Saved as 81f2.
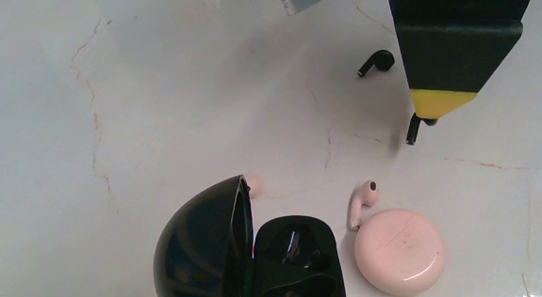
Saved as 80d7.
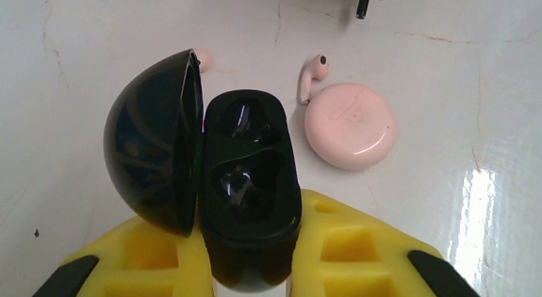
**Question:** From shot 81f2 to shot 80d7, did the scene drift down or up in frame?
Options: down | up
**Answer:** up

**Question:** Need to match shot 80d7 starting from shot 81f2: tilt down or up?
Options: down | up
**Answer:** down

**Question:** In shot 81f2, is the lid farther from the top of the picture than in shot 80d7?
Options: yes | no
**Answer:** yes

